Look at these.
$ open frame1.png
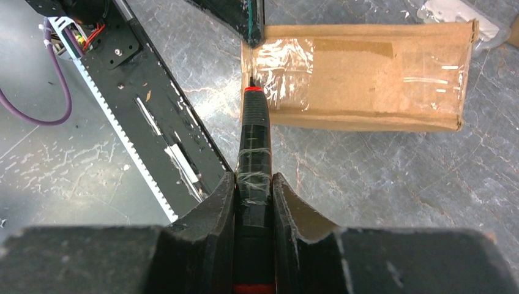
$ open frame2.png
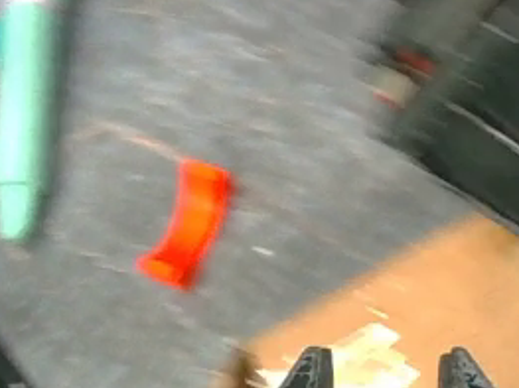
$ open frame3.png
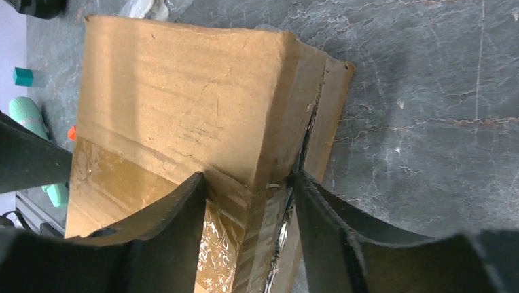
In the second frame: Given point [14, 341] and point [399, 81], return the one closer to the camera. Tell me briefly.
Point [399, 81], I think.
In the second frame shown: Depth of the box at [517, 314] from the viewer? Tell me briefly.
Estimated at 27.9 centimeters.
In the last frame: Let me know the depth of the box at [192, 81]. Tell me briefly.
The camera is 14.5 centimeters from the box at [192, 81].
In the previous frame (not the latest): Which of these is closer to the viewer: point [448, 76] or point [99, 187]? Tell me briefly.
Looks like point [448, 76].
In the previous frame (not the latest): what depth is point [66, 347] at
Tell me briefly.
It's roughly 55.2 centimeters from the lens.
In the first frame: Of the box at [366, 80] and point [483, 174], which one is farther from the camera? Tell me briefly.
Point [483, 174] is deeper.
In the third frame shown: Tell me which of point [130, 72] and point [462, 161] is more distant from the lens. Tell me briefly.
Point [130, 72] is deeper.
